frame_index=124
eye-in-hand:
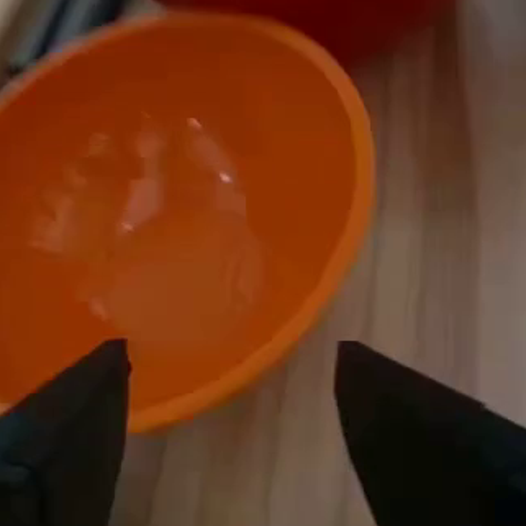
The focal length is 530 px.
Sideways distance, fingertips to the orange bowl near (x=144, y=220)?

4.2 cm left

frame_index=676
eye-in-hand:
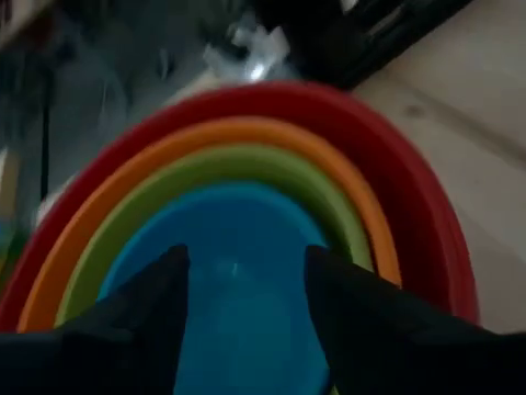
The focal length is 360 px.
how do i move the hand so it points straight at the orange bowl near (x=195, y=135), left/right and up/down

2.7 cm left and 2.0 cm up

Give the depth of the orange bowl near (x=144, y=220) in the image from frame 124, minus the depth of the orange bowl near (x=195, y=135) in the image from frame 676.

9.9 cm

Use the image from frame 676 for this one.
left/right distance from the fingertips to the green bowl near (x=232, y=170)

0.6 cm left

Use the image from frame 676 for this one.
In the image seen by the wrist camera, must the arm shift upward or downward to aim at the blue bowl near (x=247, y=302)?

Down

